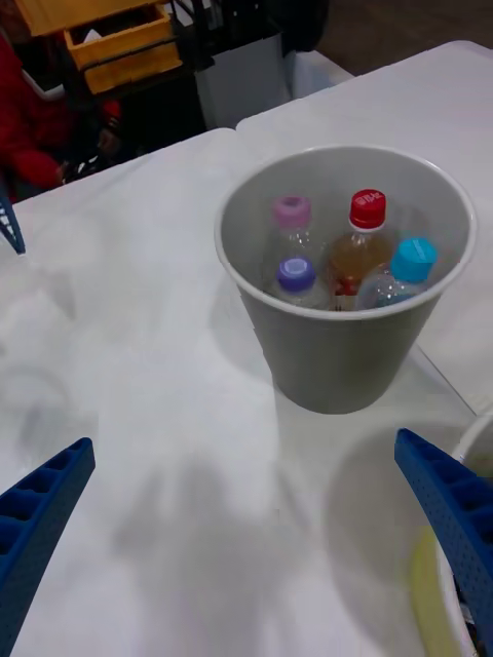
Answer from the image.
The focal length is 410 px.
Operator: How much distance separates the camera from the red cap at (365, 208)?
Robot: 34.9 centimetres
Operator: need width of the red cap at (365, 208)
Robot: 2.8 centimetres
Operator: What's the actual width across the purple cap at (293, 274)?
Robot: 3.1 centimetres
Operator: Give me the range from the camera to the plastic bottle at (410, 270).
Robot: 30.6 centimetres
